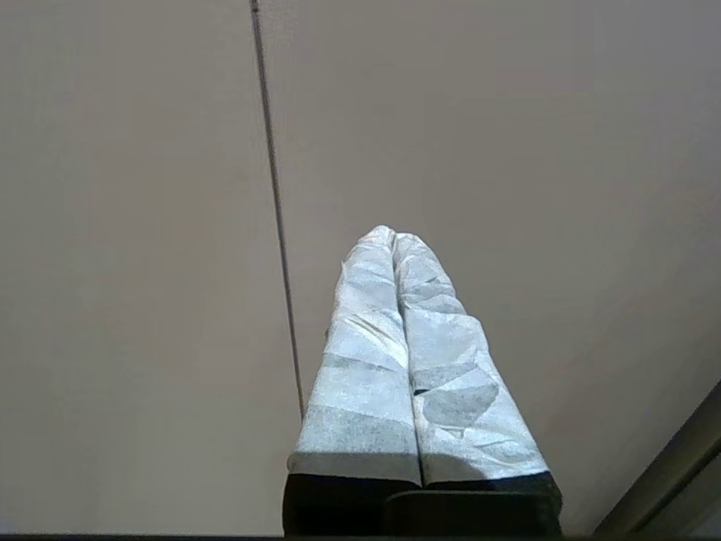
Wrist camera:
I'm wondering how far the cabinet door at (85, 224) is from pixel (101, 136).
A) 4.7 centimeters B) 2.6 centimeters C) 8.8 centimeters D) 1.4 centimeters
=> C
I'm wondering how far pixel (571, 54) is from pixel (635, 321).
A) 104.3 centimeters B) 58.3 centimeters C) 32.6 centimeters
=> C
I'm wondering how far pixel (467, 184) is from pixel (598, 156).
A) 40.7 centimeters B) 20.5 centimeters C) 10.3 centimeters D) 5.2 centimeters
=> C
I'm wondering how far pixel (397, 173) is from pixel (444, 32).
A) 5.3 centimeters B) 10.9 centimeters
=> B
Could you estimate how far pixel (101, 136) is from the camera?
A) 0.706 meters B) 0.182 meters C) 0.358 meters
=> C
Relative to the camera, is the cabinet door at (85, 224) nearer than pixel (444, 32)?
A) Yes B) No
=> B
